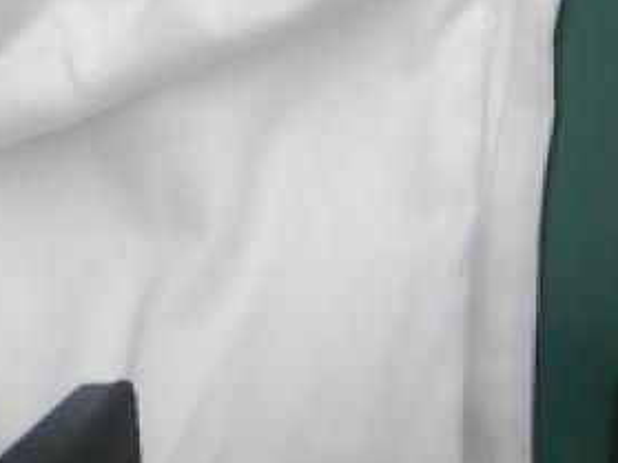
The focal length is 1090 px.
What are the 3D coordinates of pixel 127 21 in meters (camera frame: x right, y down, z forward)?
(-0.035, -0.041, 0.213)

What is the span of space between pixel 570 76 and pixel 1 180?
13.4 centimetres

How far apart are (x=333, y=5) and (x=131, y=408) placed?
4.34 inches

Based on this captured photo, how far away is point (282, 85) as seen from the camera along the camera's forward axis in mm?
231

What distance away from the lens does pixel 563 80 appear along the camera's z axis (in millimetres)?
217

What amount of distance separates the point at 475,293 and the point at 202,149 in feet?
0.213

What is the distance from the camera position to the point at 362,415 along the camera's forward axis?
0.664 feet

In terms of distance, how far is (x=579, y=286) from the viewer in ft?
0.701

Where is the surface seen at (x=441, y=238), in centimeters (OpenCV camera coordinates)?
(2.6, 0.1, 21.2)

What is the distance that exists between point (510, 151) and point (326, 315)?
50 mm

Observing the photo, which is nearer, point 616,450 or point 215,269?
point 616,450

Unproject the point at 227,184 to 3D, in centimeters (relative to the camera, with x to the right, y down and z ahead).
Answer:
(-1.7, -1.0, 23.1)

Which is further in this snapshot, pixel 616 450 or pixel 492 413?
pixel 492 413

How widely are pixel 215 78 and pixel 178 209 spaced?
29mm

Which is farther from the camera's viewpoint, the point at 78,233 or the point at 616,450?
the point at 78,233

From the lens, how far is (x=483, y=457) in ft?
0.705

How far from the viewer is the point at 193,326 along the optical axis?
0.226m

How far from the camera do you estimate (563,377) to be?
8.43 inches

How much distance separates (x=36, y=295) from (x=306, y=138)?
7.6 cm

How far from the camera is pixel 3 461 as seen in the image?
102 millimetres

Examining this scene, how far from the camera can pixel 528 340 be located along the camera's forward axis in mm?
213
